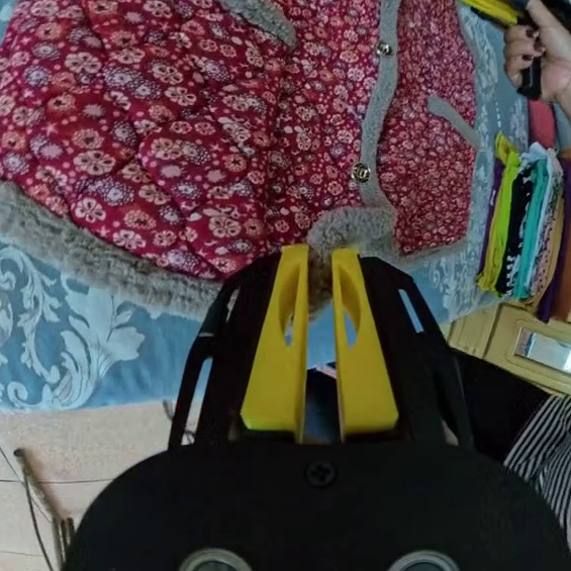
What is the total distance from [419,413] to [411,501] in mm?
24

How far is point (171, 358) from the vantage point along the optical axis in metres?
0.160

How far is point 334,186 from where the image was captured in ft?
0.623

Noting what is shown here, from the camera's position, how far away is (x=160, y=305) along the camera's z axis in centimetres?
14.1

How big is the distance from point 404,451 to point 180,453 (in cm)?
4.8

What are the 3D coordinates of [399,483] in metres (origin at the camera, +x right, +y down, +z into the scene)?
(0.021, 0.040, 0.046)

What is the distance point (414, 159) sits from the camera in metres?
0.231

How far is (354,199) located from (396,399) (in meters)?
0.165

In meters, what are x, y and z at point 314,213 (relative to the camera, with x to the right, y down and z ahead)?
(0.019, -0.049, 0.188)

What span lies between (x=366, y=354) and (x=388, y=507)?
42 mm

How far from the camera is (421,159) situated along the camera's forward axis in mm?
237

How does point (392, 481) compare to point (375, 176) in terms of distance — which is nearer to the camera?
point (392, 481)

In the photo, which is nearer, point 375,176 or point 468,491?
point 468,491

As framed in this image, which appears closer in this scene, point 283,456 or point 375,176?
point 283,456

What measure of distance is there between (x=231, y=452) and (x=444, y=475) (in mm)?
44

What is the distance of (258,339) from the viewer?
0.276ft

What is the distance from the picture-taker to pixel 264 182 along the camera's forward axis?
148mm

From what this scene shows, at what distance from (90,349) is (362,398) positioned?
5.39 inches

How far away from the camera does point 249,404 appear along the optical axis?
69 millimetres

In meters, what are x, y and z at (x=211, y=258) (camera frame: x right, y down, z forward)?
(-0.038, -0.013, 0.143)

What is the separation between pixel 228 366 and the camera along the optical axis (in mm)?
77
